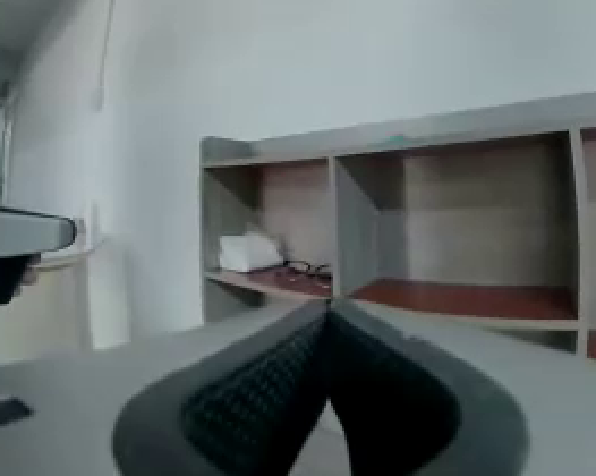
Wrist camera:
- Is it more than 80 cm from the camera to the surface at column 524, row 320? Return JSON.
- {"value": false}
- From where the camera stands, is the surface at column 89, row 44 or the surface at column 218, row 41 closer? Return JSON.
- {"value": "surface at column 218, row 41"}
- From the camera's point of view, which is nearer: the surface at column 477, row 277 or the surface at column 132, row 232? Return JSON.
- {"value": "surface at column 477, row 277"}
- how far between the surface at column 477, row 277 and the surface at column 89, row 44
(Unit: centimetres) Return JSON.
- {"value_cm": 192.4}
- Depth of the surface at column 168, row 62 from the viewer? (Unit: centimetres) Return JSON.
- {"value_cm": 93.4}
- Checking: how far is the surface at column 477, row 85 from my camera right now? (Unit: centimetres) Return JSON.
- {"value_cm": 43.5}
- What's the straight distance from the surface at column 477, row 85 over to the surface at column 132, row 232? (Unit: centimetres) Return JSON.
- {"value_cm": 110.5}
